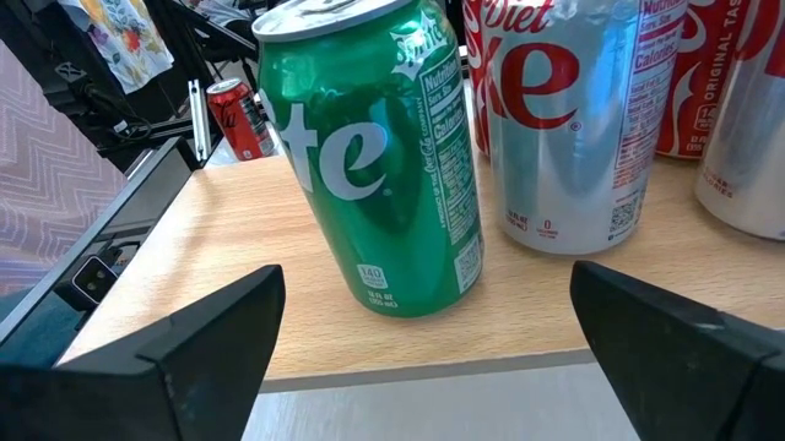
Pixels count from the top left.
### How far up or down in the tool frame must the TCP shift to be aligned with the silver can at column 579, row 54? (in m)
up 0.060

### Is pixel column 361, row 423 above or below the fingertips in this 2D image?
below

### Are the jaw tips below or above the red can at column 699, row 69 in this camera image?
below

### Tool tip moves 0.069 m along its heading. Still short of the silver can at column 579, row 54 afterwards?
no

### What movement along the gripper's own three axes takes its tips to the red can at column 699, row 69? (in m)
right 0.127, up 0.056, forward 0.093

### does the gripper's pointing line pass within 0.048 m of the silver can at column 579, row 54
no

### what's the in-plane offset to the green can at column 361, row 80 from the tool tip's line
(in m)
left 0.019, up 0.053

